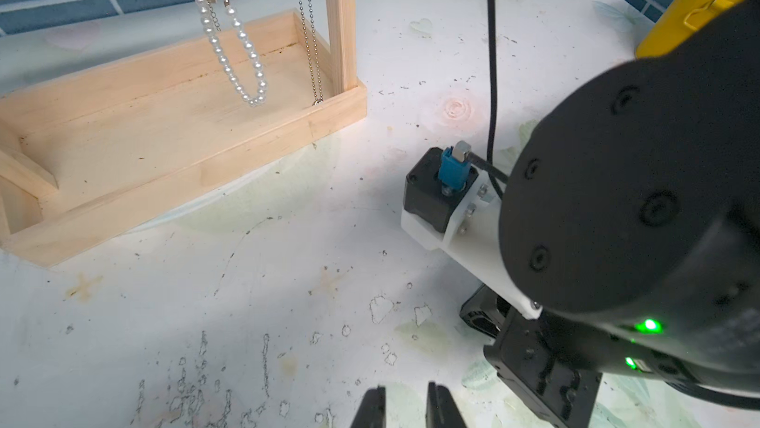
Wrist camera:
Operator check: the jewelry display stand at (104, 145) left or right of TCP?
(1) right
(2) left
2
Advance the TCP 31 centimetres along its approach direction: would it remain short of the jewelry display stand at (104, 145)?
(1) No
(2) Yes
1
